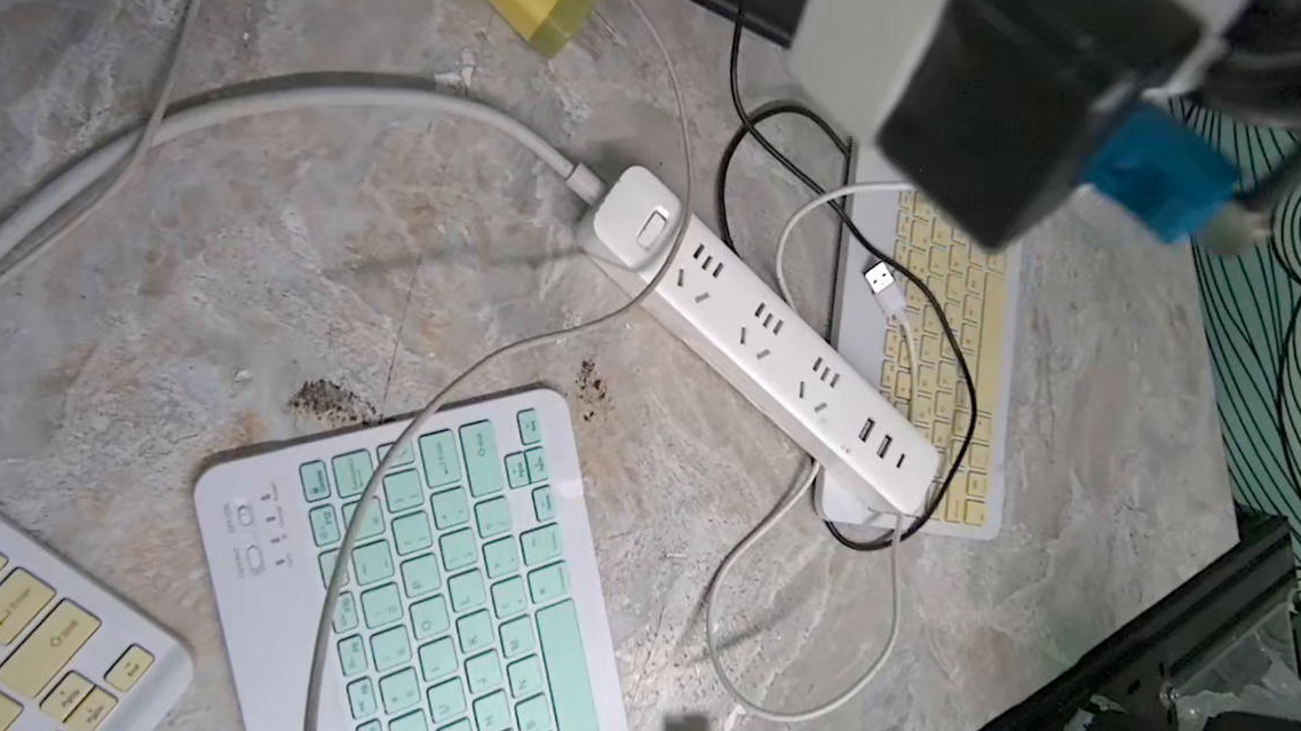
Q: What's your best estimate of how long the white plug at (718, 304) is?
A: Around 0.223 m.
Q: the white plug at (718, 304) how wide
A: Around 0.046 m.
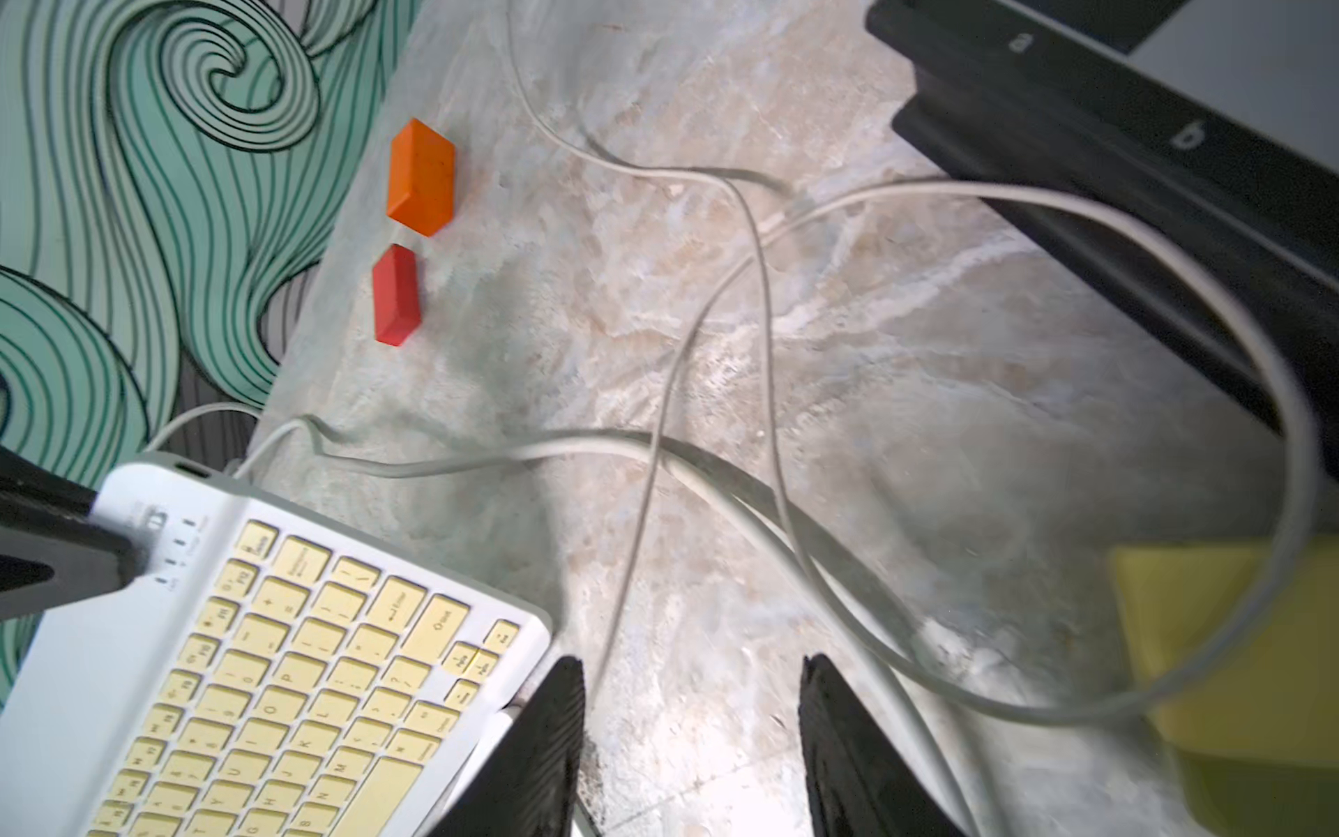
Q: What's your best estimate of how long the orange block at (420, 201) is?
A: Around 0.068 m.
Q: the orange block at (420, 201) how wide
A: Around 0.041 m.
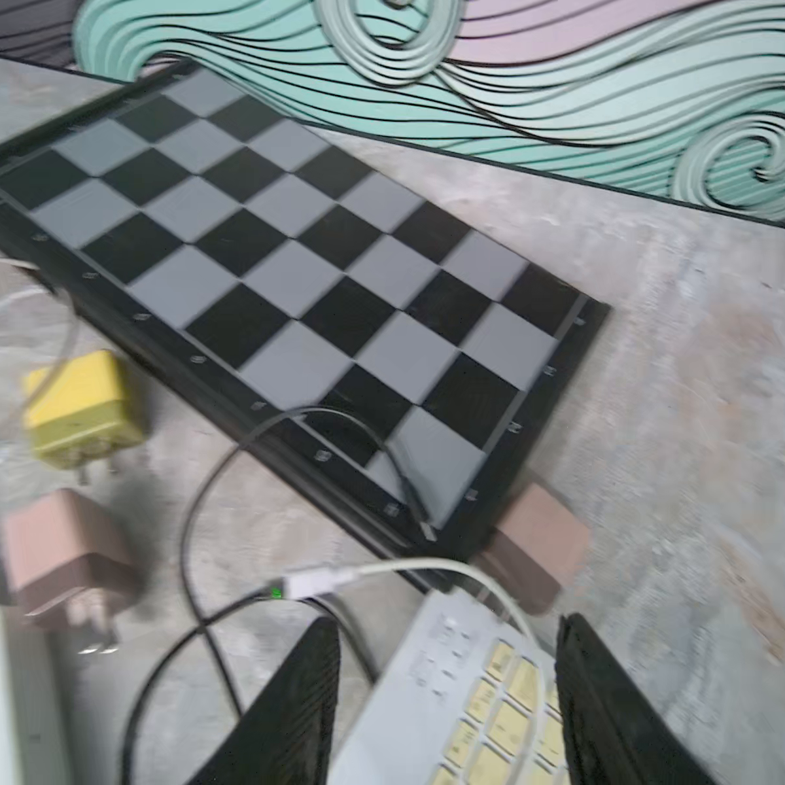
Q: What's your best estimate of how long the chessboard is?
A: Around 0.348 m.
